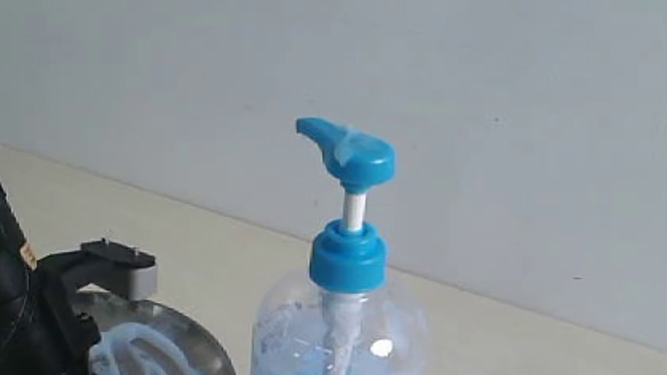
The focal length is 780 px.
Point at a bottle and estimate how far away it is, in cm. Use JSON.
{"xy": [337, 355], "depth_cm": 37.1}
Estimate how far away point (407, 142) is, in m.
0.705
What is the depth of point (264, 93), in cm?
76.1
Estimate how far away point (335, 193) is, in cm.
77.3
